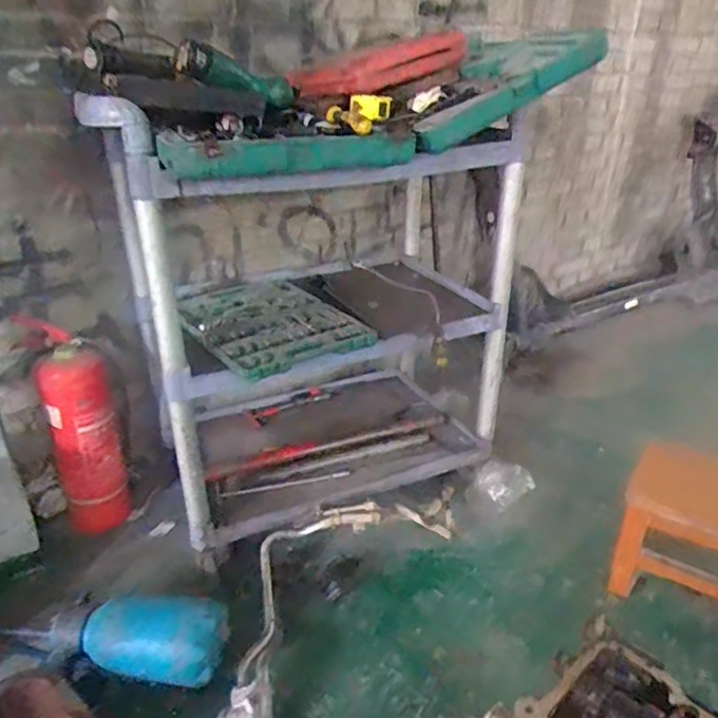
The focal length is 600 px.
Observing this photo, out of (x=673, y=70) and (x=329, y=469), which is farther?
(x=673, y=70)

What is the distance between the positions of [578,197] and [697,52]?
0.70 meters

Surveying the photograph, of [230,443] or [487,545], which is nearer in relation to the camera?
[487,545]

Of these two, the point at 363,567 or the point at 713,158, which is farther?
the point at 713,158

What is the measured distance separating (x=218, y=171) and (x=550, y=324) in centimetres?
138.2

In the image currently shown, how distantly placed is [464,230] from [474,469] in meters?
0.83

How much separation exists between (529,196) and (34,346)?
4.943ft

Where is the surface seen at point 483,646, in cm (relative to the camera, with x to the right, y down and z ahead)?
(21.6, 50.0, 104.1)

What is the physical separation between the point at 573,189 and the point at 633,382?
720 mm

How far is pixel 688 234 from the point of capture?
7.425 feet

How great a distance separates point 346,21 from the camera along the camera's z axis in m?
1.45

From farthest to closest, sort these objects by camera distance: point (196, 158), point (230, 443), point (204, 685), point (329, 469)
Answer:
point (230, 443), point (329, 469), point (204, 685), point (196, 158)

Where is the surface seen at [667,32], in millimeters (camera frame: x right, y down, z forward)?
(1062, -1124, 2059)

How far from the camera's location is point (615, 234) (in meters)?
2.31

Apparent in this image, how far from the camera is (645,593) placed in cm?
108.7

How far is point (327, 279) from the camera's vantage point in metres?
1.50

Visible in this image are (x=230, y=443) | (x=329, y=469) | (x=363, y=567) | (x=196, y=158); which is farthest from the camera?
(x=230, y=443)

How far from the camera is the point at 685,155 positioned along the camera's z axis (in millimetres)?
2331

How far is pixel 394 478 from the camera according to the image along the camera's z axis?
127.9 cm

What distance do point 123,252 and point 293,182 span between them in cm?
45.5

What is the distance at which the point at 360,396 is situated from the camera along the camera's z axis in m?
1.60

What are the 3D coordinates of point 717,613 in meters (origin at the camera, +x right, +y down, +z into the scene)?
(0.635, 0.452, 1.061)

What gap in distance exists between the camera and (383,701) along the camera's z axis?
37.14 inches
